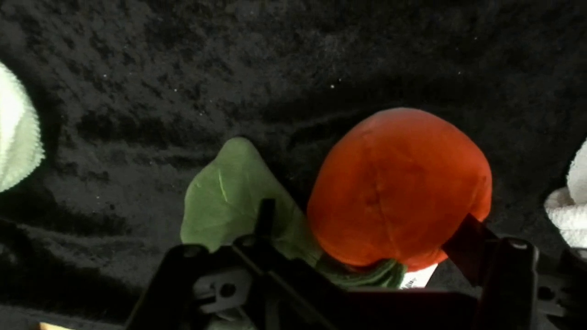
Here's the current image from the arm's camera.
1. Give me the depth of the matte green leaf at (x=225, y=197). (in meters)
Depth: 0.16 meters.
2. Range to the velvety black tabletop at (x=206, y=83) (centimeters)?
Estimated at 18 centimeters.
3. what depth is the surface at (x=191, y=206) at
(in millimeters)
161 millimeters from the camera.
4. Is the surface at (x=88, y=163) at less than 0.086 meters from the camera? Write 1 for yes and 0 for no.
0
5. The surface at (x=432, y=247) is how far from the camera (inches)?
Roughly 5 inches.
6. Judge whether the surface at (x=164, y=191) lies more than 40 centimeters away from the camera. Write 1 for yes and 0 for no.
0
